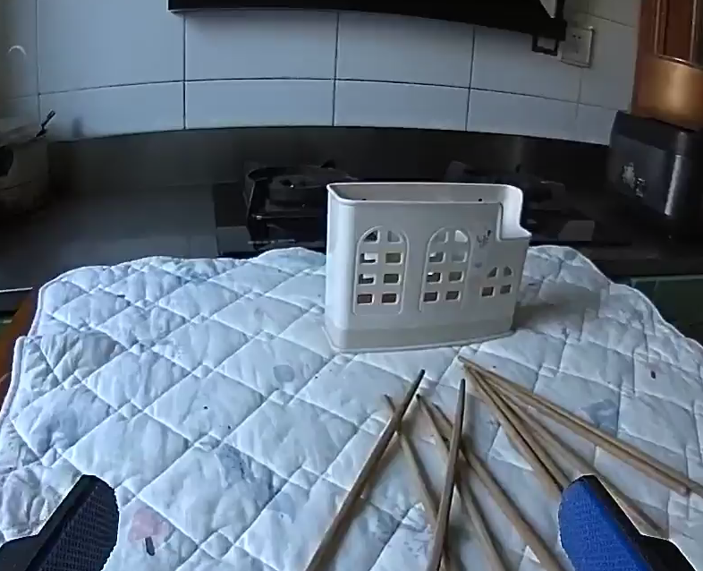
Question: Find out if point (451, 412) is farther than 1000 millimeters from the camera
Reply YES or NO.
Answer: NO

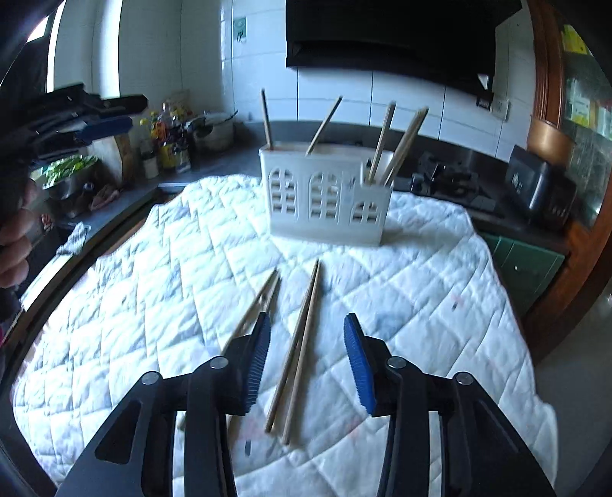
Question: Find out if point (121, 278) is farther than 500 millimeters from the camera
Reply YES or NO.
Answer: NO

